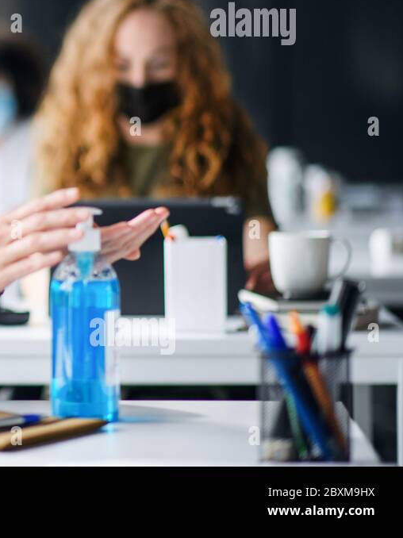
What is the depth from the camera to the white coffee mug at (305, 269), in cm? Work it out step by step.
Edges: (268, 256), (351, 256)
Actual size across the view: about 10.0 cm
Size in pixels = 351 - 268 = 83 px
Focal length: about 2980 px
Depth = focal length * actual size / size in pixels = 2980 * 10.0 / 83 = 359.0 cm
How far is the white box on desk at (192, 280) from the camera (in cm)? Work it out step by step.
Edges: (195, 237), (195, 334)
Actual size across the view: about 11.6 cm
Size in pixels = 334 - 237 = 97 px
Depth = focal length * actual size / size in pixels = 2980 * 11.6 / 97 = 356.4 cm
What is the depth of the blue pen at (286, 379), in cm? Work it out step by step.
Edges: (263, 316), (322, 460)
Actual size across the view: about 14.6 cm
Size in pixels = sqrt((322 - 263)^2 + (460 - 316)^2) = 156 px
Depth = focal length * actual size / size in pixels = 2980 * 14.6 / 156 = 278.9 cm
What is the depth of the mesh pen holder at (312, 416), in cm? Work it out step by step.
Edges: (291, 350), (291, 461)
Actual size across the view: about 10.5 cm
Size in pixels = 461 - 350 = 111 px
Depth = focal length * actual size / size in pixels = 2980 * 10.5 / 111 = 281.9 cm
